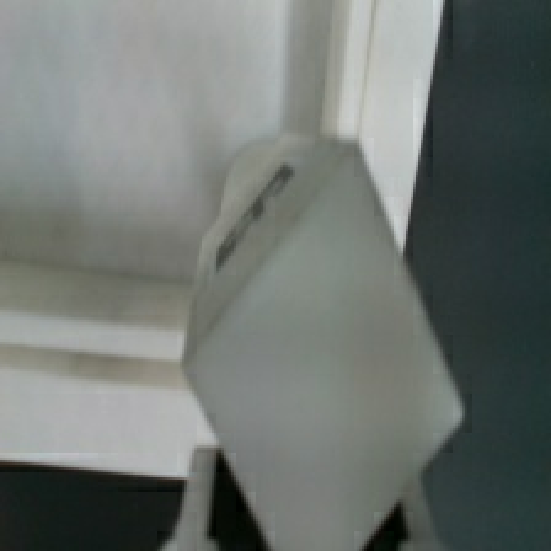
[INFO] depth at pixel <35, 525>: 17.3 cm
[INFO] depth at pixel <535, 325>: 18.0 cm
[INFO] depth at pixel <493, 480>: 19.5 cm
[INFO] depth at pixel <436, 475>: 19.1 cm
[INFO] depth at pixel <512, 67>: 15.4 cm
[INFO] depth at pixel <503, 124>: 15.8 cm
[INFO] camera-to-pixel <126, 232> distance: 14.9 cm
